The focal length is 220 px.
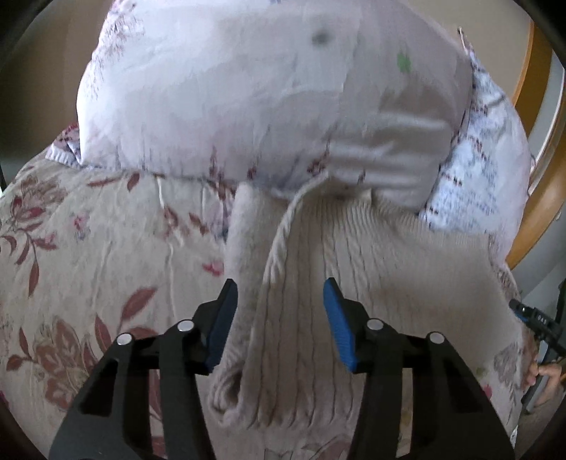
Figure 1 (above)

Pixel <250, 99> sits 6.0 in from the camera.
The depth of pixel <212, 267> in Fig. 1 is 6.4 in.
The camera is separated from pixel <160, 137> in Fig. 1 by 6.6 in.
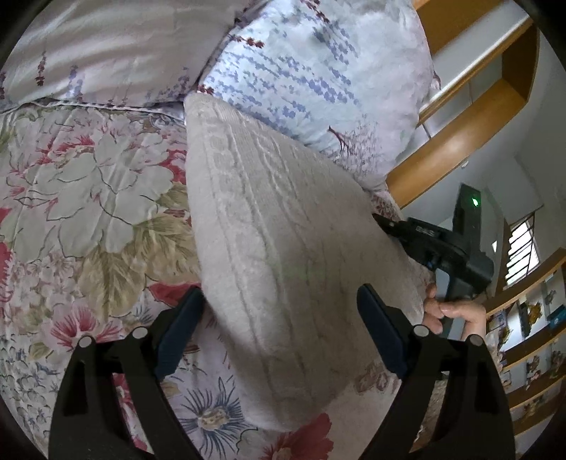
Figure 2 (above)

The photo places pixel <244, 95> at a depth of 7.2 in.
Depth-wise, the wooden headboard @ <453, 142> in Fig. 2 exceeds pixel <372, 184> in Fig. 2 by 28.9 in.
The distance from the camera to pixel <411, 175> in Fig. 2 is 54.3 in.
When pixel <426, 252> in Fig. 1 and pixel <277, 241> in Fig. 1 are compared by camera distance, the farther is pixel <426, 252> in Fig. 1.
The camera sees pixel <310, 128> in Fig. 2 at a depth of 9.2 in.
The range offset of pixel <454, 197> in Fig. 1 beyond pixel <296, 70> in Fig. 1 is 5.2 in.
